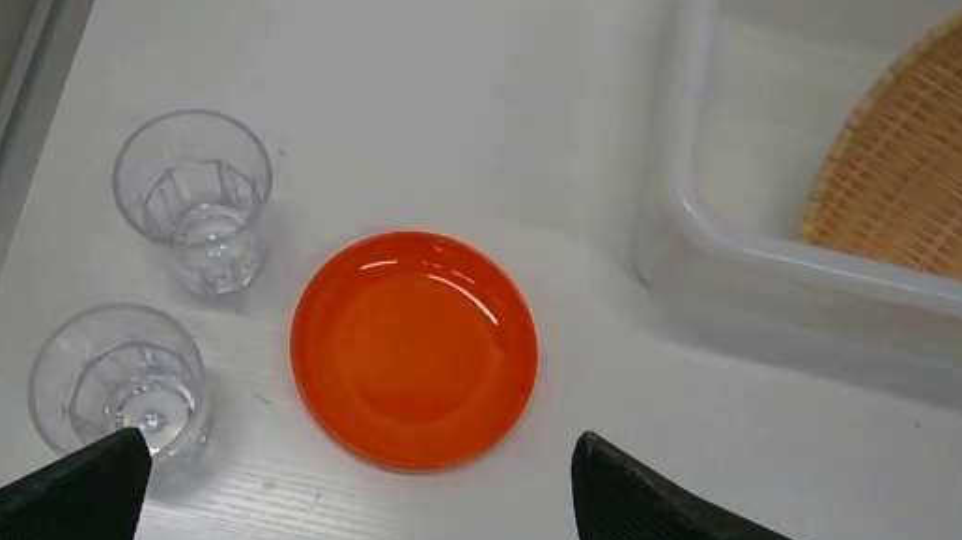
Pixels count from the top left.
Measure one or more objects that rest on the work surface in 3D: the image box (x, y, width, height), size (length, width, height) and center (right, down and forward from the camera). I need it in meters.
- clear drinking glass: [112, 110, 161, 187], [0.080, 0.080, 0.083], [-0.162, -0.033, 0.418] m

